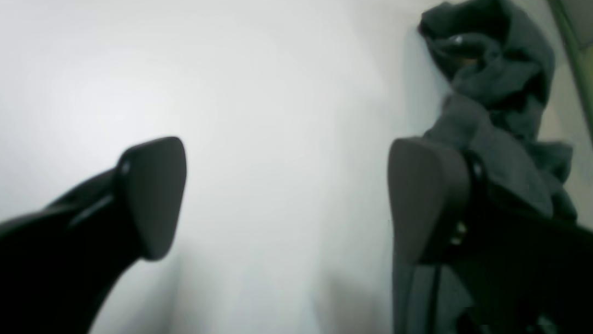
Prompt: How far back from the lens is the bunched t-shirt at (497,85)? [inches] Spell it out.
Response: Eleven inches.

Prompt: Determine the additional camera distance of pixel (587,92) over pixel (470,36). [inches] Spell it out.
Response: Six inches.

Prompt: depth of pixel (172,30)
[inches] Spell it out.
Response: Eight inches.

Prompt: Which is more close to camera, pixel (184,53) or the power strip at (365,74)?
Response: Not in the image.

